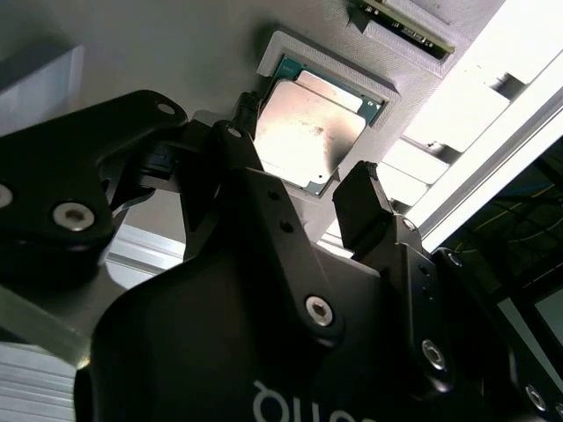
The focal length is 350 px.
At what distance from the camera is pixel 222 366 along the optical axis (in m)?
0.060

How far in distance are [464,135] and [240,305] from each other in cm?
15.5

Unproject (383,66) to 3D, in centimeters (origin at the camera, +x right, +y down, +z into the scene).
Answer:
(4.3, -6.0, 14.5)

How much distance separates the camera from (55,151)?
75mm

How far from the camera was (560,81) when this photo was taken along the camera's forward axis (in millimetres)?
156

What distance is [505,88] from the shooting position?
0.524 feet

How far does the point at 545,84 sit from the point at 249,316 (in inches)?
6.79

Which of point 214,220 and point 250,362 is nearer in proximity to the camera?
point 250,362

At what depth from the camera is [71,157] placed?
2.98 inches

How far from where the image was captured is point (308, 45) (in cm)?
13.9

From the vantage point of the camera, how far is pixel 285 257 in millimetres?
75

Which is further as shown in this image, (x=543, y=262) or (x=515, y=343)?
(x=543, y=262)

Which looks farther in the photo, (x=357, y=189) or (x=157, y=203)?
(x=157, y=203)

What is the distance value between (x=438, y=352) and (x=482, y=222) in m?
1.389

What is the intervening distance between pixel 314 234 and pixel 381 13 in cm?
12.5

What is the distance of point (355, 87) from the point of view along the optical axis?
14.1 centimetres

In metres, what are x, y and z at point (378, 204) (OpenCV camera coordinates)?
(0.036, -0.002, 0.130)

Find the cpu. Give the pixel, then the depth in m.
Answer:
[302,131], 0.149 m
